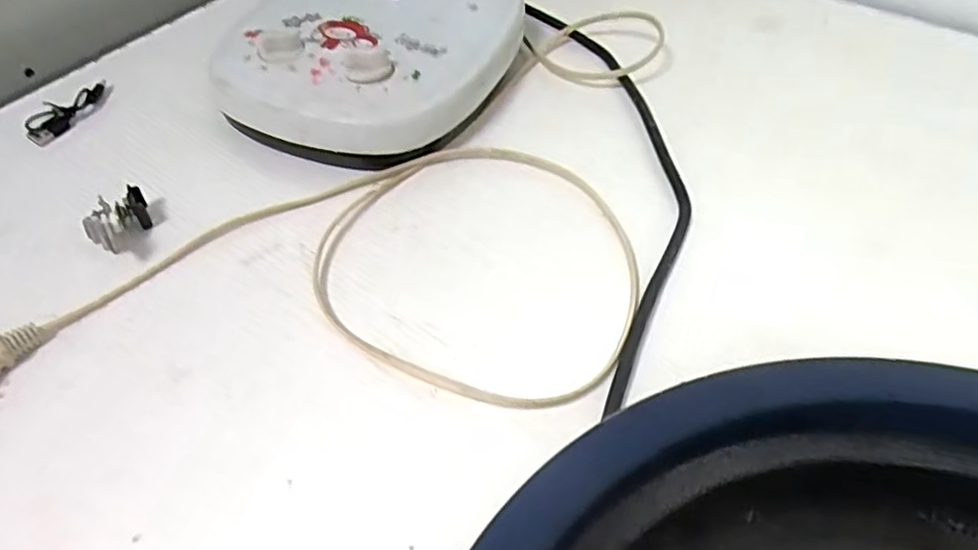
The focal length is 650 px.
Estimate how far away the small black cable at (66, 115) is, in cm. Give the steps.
Edge pixels: (32, 142), (104, 81)
True size ≈ 6.7 cm
Apparent size = √((104 - 32)² + (142 - 81)²) = 94 px
Distance from the camera = focal length · true size / apparent size = 650 · 6.7 / 94 = 46.3 cm
